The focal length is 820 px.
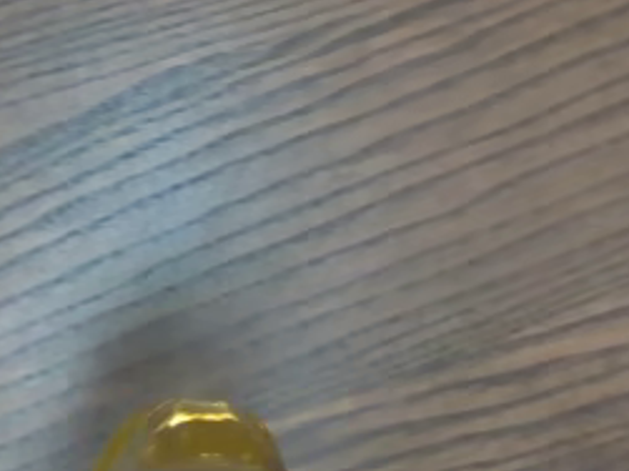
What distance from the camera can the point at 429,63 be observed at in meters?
0.29

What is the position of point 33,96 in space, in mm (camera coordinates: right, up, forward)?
(-91, 45, 258)

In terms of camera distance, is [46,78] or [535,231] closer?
[46,78]

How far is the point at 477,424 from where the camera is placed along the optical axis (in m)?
0.28

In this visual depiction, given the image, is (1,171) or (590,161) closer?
(1,171)

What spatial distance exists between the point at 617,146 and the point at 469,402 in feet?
0.34

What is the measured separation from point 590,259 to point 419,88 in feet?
0.27

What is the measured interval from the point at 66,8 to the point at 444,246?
0.15m

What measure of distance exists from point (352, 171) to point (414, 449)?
0.10 m

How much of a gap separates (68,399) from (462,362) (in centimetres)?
13.0

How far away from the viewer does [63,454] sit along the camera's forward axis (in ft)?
0.81

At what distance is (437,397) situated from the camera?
27.5cm

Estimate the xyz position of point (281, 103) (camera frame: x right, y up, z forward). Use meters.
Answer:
(-0.011, 0.043, 0.274)

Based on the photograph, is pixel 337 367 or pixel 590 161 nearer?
pixel 337 367

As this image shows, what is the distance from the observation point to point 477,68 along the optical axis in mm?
289

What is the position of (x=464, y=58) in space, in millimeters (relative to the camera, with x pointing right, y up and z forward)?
(51, 60, 289)

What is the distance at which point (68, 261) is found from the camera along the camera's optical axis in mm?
255

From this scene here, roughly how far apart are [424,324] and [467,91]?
0.08 m

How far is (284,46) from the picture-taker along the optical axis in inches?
10.89

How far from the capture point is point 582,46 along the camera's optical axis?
298 mm

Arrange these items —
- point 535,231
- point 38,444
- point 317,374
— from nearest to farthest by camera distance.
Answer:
point 38,444
point 317,374
point 535,231

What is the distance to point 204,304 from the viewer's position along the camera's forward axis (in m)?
0.26

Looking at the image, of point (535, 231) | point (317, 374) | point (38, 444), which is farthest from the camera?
point (535, 231)
